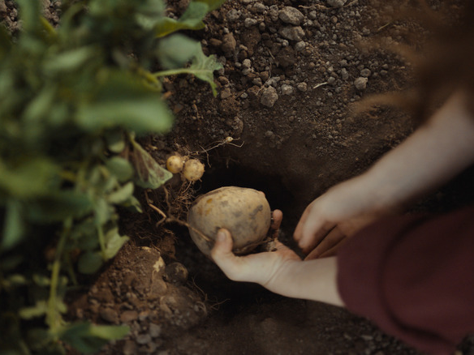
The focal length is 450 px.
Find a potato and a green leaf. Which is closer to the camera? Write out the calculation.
Potato: pixel (230, 217), depth ≈ 51.7 cm
Green leaf: pixel (127, 115), depth ≈ 30.3 cm
Depths: 30.3 < 51.7
Closer: green leaf
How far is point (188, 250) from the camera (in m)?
0.628
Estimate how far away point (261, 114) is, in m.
0.585
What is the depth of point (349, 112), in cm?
57.8
